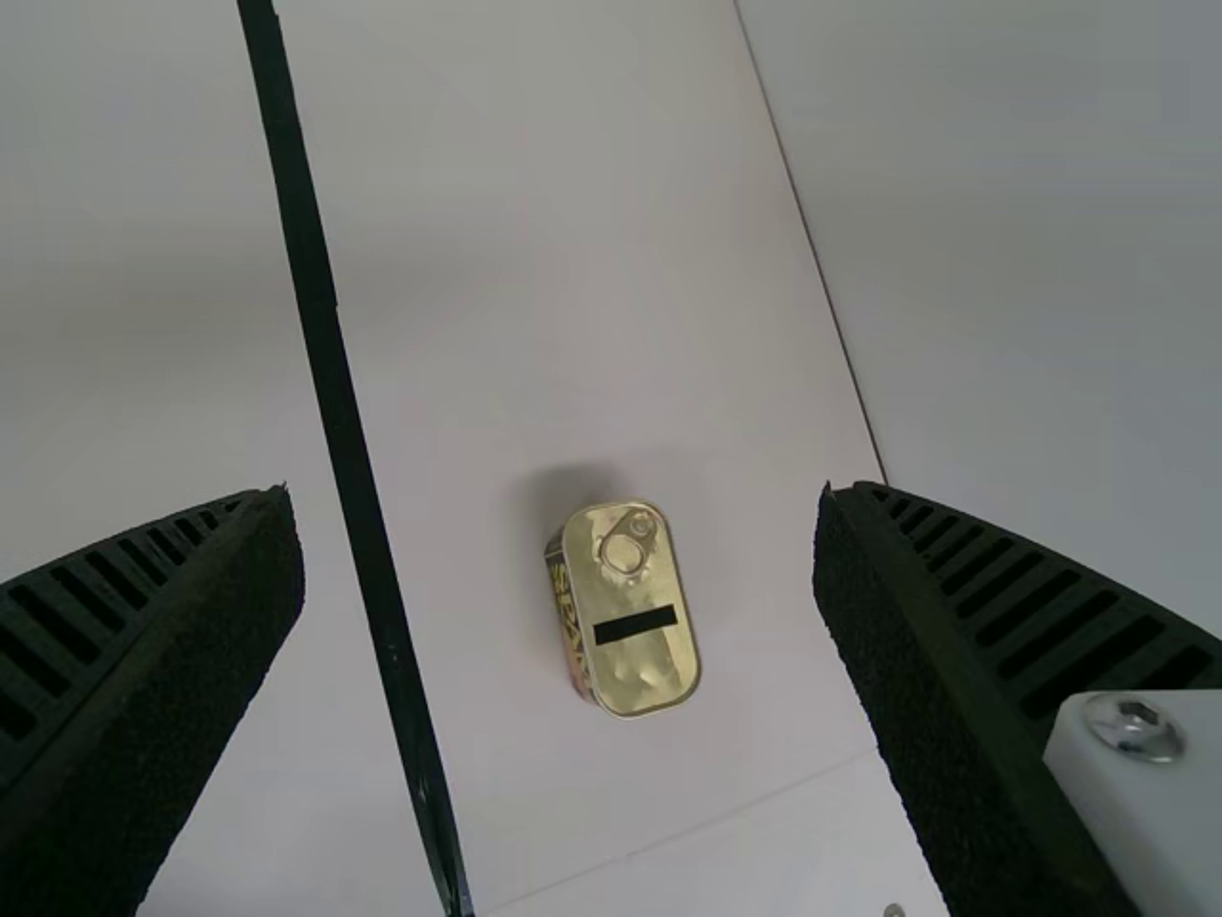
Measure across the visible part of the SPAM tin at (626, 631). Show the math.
Actual size ≈ 10.1 cm
Endpoints: (596, 504), (647, 714)
Size in the image = √((647 − 596)² + (714 − 504)²) = 216 px
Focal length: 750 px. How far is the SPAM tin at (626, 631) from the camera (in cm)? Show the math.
Depth = focal length × actual size ÷ size in the image = 750 × 10.1 ÷ 216 = 35.1 cm
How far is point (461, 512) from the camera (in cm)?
39.2
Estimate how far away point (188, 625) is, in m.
0.082
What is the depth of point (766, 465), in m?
0.454
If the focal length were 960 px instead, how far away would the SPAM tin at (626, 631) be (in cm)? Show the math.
Depth = focal length × actual size ÷ size in the image = 960 × 10.1 ÷ 216 = 44.9 cm
